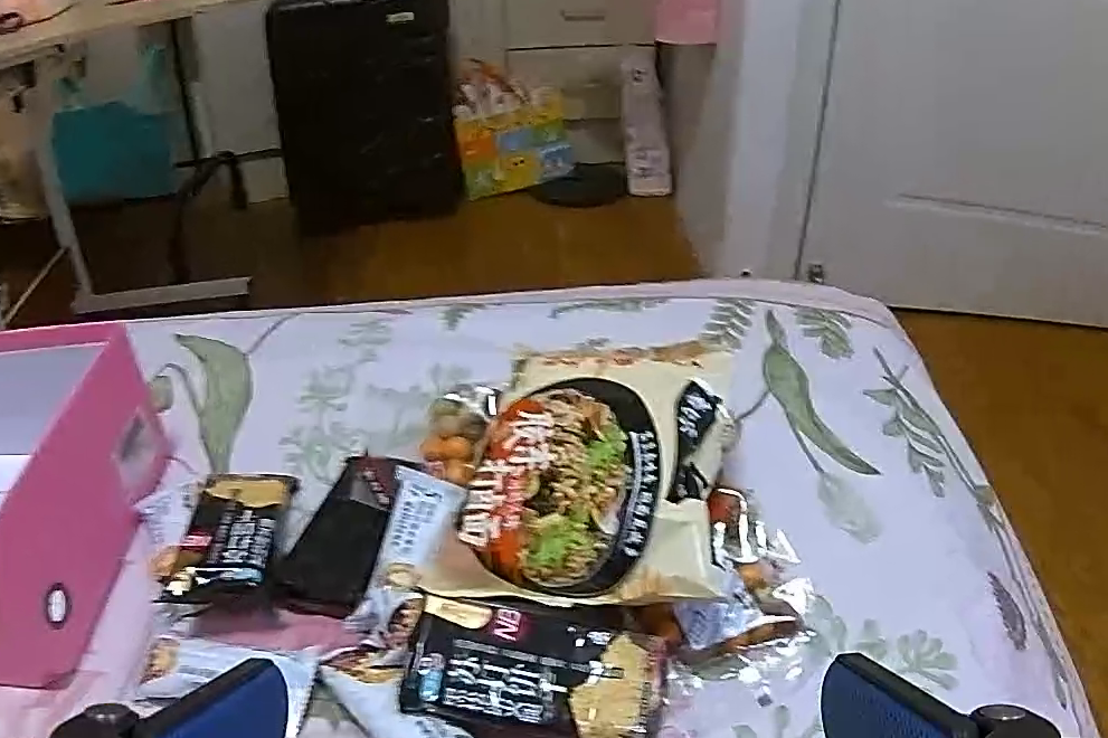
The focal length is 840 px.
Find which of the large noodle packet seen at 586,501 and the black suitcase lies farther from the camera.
the black suitcase
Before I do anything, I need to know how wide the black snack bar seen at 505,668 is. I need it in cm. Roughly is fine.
6 centimeters
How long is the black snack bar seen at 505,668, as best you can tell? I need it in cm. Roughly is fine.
12 centimeters
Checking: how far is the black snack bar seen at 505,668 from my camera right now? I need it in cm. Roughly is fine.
37 centimeters
